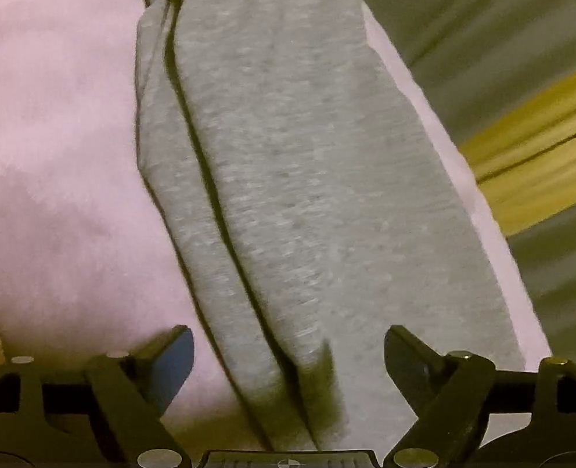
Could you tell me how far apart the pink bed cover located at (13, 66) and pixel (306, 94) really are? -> 201 mm
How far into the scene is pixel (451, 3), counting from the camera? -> 998 mm
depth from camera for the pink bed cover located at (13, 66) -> 213 mm
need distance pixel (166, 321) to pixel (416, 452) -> 194 mm
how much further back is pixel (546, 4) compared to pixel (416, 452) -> 799 mm
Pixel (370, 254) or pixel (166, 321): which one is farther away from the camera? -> Pixel (370, 254)
